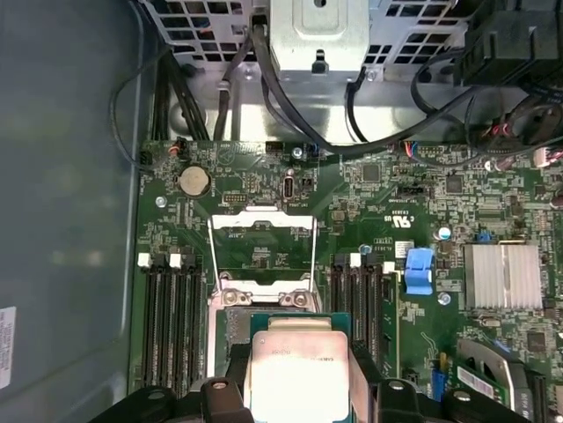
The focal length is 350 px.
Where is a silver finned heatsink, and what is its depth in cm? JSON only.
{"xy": [501, 276], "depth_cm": 22.5}
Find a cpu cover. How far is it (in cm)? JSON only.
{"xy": [262, 219], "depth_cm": 24.0}
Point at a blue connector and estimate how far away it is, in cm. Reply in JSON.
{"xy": [421, 269], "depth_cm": 23.3}
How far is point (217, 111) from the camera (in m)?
0.27
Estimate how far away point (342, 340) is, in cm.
15.1
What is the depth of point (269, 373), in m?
0.15
